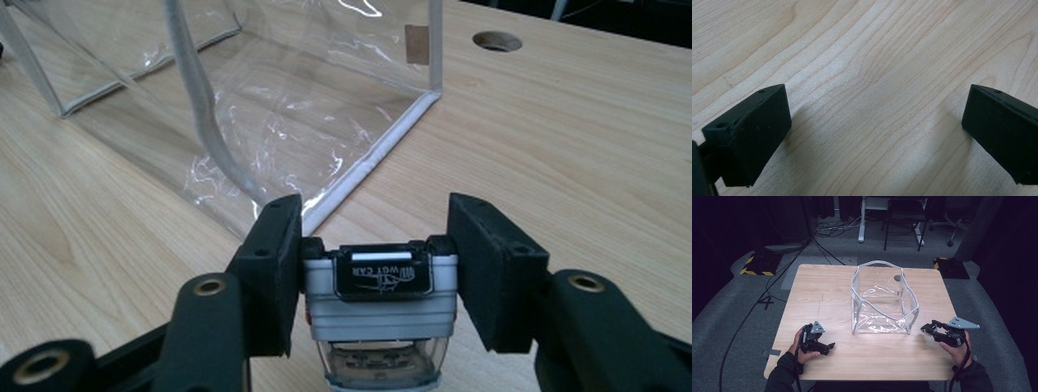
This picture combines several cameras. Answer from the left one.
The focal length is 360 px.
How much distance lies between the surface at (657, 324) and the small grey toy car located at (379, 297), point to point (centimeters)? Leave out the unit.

16.0

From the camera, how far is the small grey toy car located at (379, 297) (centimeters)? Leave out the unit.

8.6

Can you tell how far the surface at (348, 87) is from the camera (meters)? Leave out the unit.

0.307

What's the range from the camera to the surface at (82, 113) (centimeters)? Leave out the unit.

28.9

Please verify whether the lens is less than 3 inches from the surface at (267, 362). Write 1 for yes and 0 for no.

0

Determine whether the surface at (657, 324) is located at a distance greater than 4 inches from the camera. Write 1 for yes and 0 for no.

1

